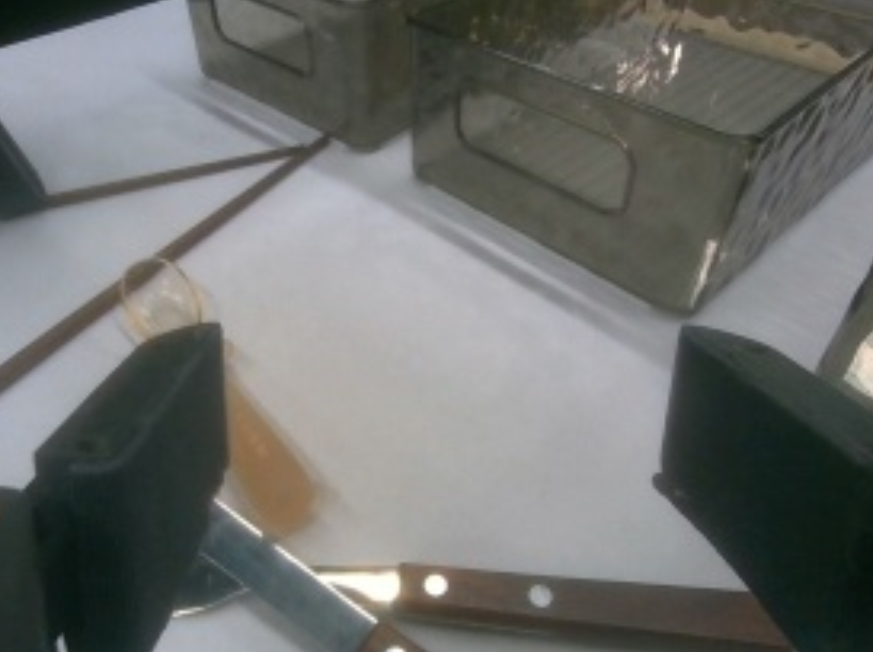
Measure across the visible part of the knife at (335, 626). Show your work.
Physical size ~ 1.2 cm
Edges: (323, 644), (352, 603)
Size in the image = sqrt((352 - 323)**2 + (644 - 603)**2) = 50 px
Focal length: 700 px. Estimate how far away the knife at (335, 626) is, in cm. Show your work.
Depth = focal length * physical size / size in the image = 700 * 1.2 / 50 = 16.8 cm
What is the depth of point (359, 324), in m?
0.268
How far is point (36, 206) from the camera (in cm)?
33.1
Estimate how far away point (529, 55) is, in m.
0.363
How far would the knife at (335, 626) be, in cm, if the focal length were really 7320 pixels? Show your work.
Depth = focal length * physical size / size in the image = 7320 * 1.2 / 50 = 175.7 cm
